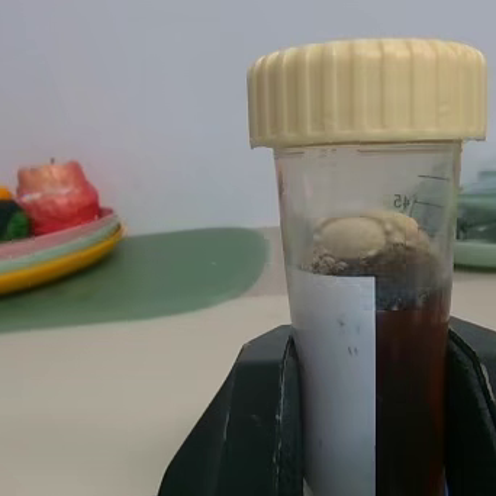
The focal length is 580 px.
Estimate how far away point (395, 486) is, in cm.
8.2
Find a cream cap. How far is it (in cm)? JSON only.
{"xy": [366, 90], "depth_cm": 6.9}
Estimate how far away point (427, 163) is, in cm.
7.5
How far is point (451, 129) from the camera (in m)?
0.073
